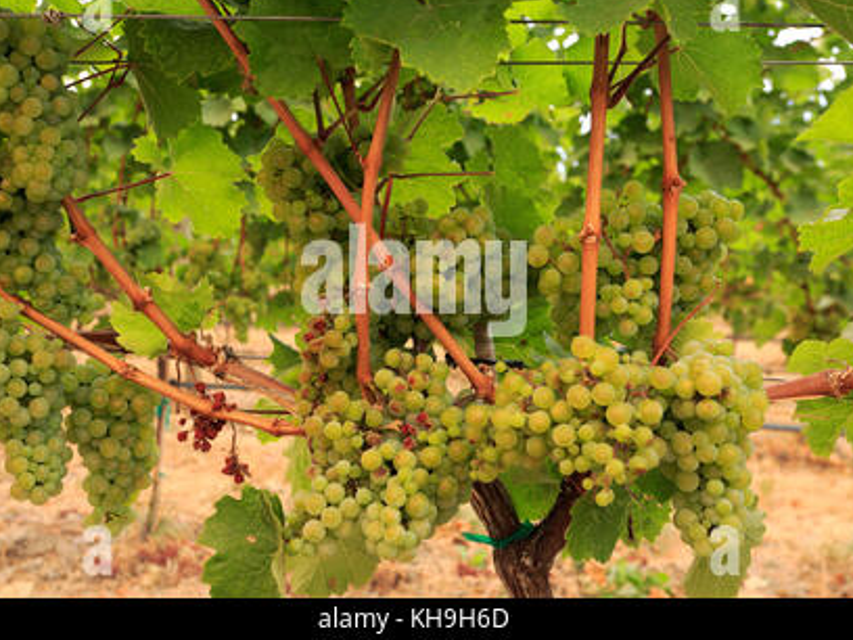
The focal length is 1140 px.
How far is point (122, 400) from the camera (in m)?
0.832
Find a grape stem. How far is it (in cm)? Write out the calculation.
Position in the image: (667, 189)
Edge pixels: (659, 17), (663, 348)
Size in the image = √((663 − 659)² + (348 − 17)²) = 331 px
Physical size ≈ 20.9 cm
Distance = focal length × physical size ÷ size in the image = 1140 × 20.9 ÷ 331 = 72.0 cm
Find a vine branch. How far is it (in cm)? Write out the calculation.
Position in the image: (369, 218)
Edge pixels: (360, 385), (394, 55)
Size in the image = √((394 − 360)² + (385 − 55)²) = 332 px
Physical size ≈ 21.1 cm
Distance = focal length × physical size ÷ size in the image = 1140 × 21.1 ÷ 332 = 72.5 cm
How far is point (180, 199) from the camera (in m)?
0.985
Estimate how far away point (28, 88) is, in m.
0.760
